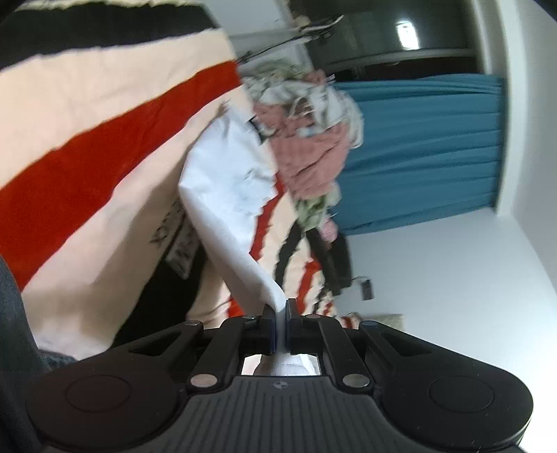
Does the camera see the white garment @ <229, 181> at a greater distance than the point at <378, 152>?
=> No.
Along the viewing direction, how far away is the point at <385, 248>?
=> Around 2.20 m.
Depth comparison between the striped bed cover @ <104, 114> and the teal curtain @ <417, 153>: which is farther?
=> I'd go with the teal curtain.
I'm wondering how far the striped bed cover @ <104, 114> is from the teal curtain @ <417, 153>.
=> ~2.11 m
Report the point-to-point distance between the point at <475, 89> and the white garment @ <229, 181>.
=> They're about 2.04 m apart.
